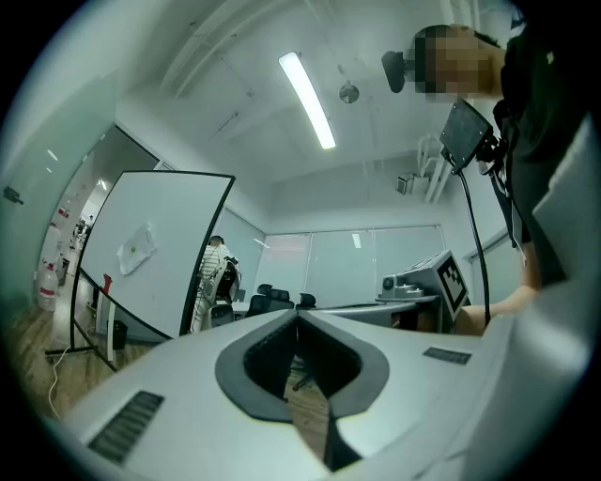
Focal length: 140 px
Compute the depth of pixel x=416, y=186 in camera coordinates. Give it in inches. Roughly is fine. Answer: 80 in
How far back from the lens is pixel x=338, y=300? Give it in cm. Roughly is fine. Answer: 213 cm
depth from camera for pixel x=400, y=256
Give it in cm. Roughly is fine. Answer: 195 cm
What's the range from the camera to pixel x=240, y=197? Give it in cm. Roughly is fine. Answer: 263 cm
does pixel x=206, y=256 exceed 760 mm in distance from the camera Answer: yes
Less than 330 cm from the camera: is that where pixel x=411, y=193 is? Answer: yes
